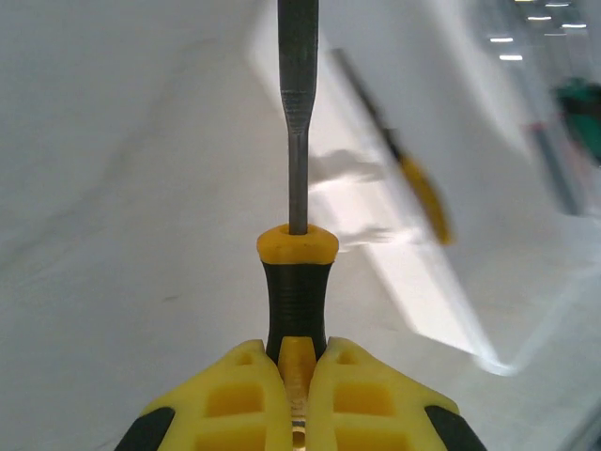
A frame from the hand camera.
The spot at pixel (229, 326) lies at roughly 22.4 cm from the camera.
In this image, the depth of the spot at pixel (522, 123) is roughly 23.2 cm.
Between the spot at pixel (65, 65) and the spot at pixel (222, 411), the distance is 20.3 cm.
The spot at pixel (371, 350) has a depth from the camera of 26.5 cm.
A string stretched from the spot at pixel (58, 174) to the spot at pixel (371, 350) would measure 22.6 cm.
The camera's distance to the spot at pixel (65, 65) is greater than its distance to the spot at pixel (222, 411) by 12.3 cm.
The distance from the camera to the spot at pixel (426, 38) comes out to 29.3 cm.
The distance separating the spot at pixel (522, 123) and the spot at pixel (426, 38) is roughly 11.2 cm.
